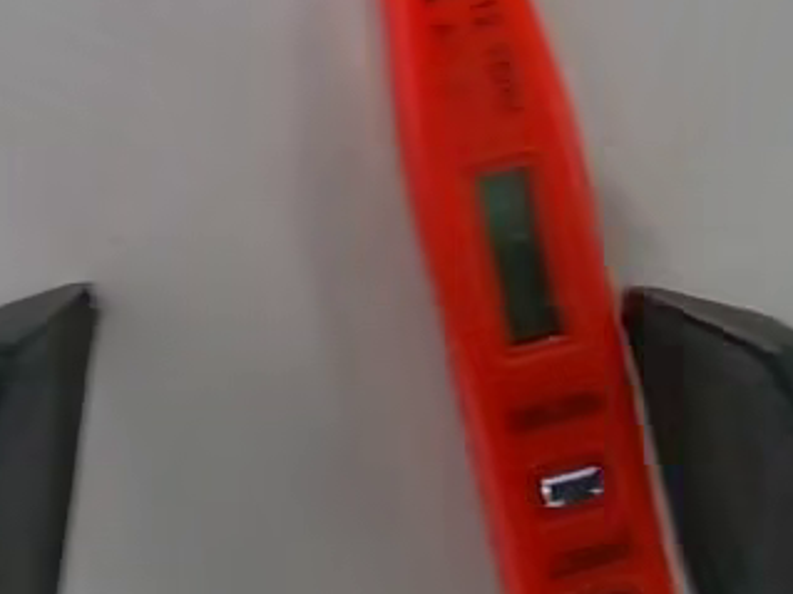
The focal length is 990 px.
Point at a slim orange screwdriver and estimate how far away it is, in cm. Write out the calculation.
Pixel: (510, 182)
Edges: (408, 189), (578, 152)
Apparent span = √((578 - 408)² + (189 - 152)²) = 174 px
True span ≈ 1.6 cm
Distance from the camera = focal length × true span / apparent span = 990 × 1.6 / 174 = 9.1 cm
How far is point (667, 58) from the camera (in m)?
0.098
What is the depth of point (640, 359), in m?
0.101
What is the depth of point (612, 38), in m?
0.098
